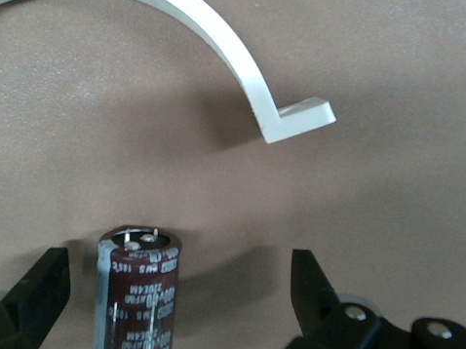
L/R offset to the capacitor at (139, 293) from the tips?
11 millimeters left
